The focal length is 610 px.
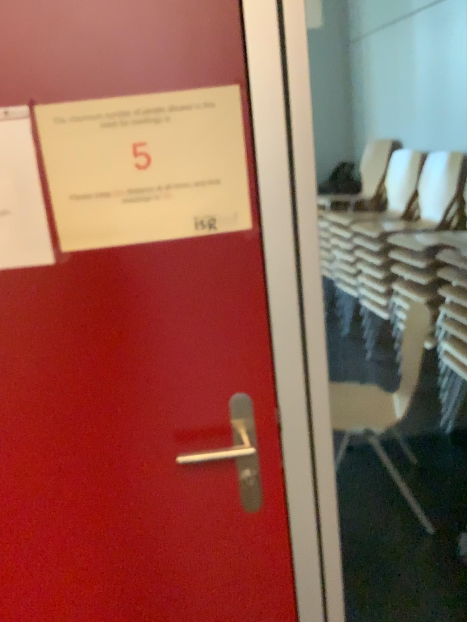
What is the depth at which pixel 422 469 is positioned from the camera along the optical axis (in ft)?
9.06

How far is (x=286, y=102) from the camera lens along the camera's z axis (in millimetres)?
927

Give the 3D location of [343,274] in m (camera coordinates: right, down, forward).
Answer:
(0.55, -0.18, 3.09)

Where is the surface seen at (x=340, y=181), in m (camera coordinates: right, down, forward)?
(0.44, -0.54, 2.58)

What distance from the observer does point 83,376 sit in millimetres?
1000

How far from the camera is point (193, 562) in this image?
112 cm

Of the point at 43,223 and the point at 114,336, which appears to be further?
the point at 114,336

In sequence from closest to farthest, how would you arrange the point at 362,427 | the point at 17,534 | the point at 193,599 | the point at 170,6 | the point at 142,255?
1. the point at 170,6
2. the point at 142,255
3. the point at 17,534
4. the point at 193,599
5. the point at 362,427

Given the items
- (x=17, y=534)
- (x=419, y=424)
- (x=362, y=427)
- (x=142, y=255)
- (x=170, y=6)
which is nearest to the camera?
(x=170, y=6)

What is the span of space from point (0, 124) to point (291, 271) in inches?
19.2

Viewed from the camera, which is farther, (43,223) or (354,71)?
(354,71)

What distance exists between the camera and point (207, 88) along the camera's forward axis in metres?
0.91

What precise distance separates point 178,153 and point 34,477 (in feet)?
1.94

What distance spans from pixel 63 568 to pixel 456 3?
312 centimetres

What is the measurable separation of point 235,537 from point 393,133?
2.09m

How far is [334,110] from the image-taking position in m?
2.54

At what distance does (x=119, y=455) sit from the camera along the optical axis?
1046mm

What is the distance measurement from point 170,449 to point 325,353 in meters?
1.80

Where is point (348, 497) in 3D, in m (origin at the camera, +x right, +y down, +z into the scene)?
(0.50, 0.81, 2.64)

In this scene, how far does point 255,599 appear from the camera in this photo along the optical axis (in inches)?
45.9

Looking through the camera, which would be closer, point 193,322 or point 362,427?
point 193,322

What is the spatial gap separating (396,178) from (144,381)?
195 cm

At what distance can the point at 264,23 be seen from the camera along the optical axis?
89 cm
